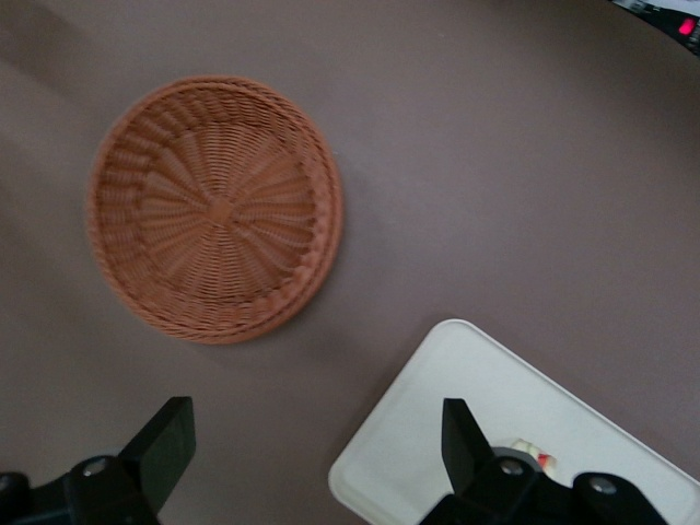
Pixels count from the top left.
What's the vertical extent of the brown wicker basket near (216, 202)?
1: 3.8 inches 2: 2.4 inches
2
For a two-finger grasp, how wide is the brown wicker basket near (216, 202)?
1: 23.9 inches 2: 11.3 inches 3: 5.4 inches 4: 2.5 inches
2
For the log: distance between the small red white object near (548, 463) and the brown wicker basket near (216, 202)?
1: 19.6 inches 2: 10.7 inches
1
